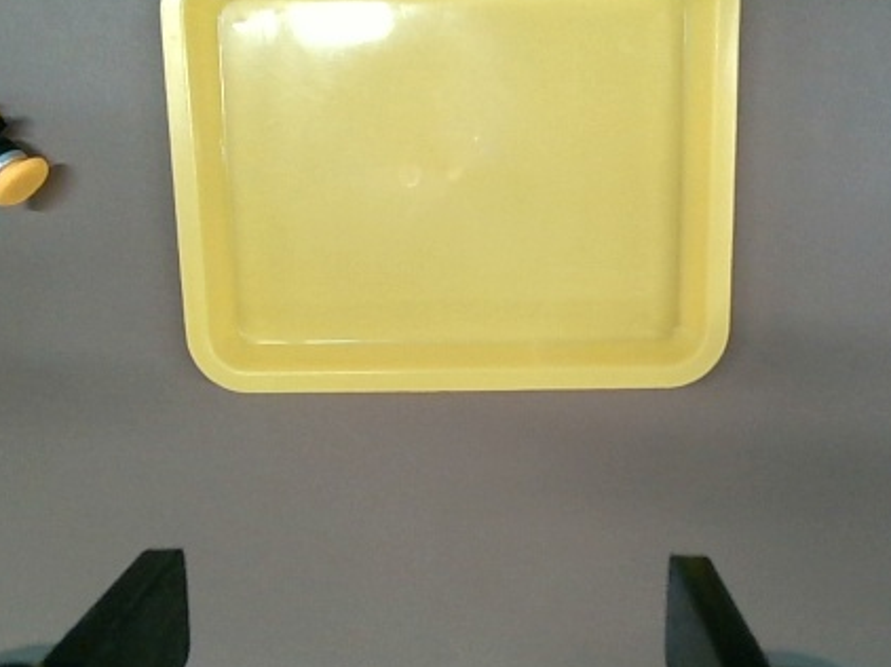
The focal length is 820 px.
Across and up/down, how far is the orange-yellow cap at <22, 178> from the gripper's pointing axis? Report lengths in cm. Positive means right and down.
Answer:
(-26.9, -8.0)
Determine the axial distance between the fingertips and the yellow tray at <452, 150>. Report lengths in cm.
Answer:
35.8
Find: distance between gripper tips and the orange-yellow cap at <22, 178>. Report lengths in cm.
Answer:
44.2
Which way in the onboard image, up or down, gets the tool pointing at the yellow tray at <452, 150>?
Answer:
up
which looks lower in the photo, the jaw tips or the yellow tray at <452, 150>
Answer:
the jaw tips
